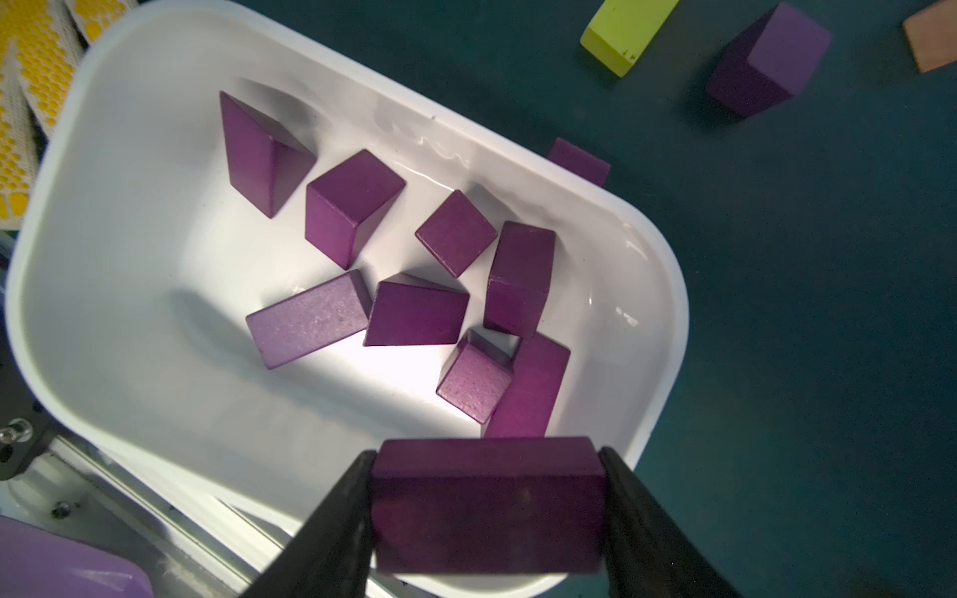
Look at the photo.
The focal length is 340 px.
Checking: how far is the oblong purple brick at [416, 308] from my camera right now? Report lengths in inches.
About 6.5 inches.
What's the biggest dimension of the purple cube at [350, 198]? Report lengths in inches.
It comes to about 2.2 inches.
How far apart, point to point, are the stray purple brick at [324, 314] and the purple cube at [350, 198]? Report lengths in inches.
2.3 inches or so.
